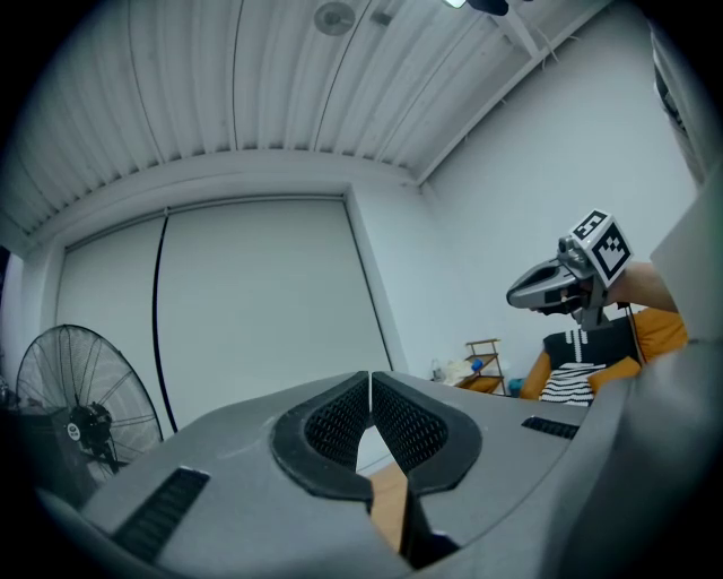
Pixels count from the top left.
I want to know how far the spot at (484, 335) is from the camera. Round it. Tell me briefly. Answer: The scene depth at the spot at (484, 335) is 1.6 m.
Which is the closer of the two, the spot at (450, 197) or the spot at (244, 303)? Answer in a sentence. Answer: For the spot at (450, 197) versus the spot at (244, 303), closer to the camera is the spot at (244, 303).
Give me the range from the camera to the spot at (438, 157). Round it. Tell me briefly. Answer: The scene depth at the spot at (438, 157) is 1.5 m.
